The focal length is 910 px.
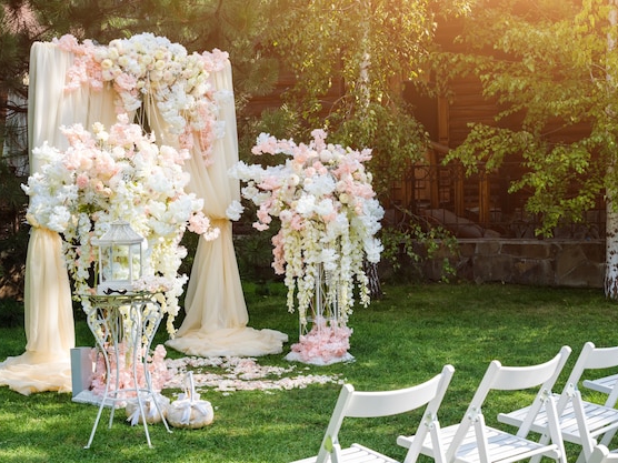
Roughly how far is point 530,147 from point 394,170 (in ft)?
5.08

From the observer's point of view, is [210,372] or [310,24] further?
[310,24]

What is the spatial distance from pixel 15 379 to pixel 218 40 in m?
4.50

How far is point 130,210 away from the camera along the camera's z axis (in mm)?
5970

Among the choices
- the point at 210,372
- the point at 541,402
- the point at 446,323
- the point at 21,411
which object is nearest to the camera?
the point at 541,402

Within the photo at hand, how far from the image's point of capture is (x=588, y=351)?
4.27m

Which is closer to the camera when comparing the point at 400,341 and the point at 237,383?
the point at 237,383

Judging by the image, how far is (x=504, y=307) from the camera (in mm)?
10544

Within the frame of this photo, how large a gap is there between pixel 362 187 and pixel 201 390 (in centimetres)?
219

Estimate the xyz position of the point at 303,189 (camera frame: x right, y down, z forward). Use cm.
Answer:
(-4, -36, 774)

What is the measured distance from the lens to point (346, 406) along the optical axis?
11.4 feet

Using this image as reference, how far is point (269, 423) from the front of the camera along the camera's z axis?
5.86 meters

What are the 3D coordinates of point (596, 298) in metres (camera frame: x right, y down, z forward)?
(3.44, 0.80, 10.87)

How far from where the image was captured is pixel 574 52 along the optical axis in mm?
9676

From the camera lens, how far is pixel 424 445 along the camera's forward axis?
420 centimetres

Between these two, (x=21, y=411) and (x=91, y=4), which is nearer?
(x=21, y=411)

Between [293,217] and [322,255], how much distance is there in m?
0.41

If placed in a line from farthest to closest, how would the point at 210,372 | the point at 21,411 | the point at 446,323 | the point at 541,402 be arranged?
1. the point at 446,323
2. the point at 210,372
3. the point at 21,411
4. the point at 541,402

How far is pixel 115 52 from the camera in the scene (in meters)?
7.65

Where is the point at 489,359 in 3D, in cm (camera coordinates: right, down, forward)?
(155, 110, 779)

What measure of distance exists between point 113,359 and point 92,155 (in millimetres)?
1545

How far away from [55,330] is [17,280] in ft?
10.7

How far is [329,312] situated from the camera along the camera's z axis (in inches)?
314
